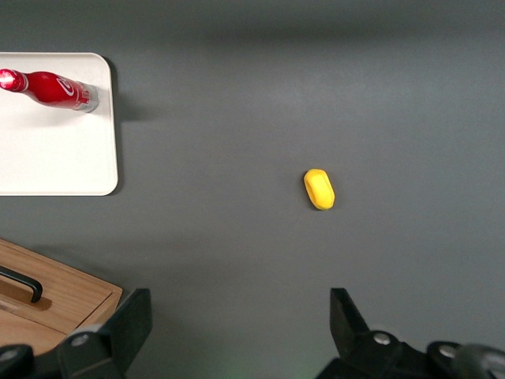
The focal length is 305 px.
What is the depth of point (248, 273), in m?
0.634
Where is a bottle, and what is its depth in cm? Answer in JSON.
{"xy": [51, 86], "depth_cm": 44.9}
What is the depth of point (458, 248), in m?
0.633
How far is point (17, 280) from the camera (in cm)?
49.1
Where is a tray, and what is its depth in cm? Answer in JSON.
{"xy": [56, 158], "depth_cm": 59.1}
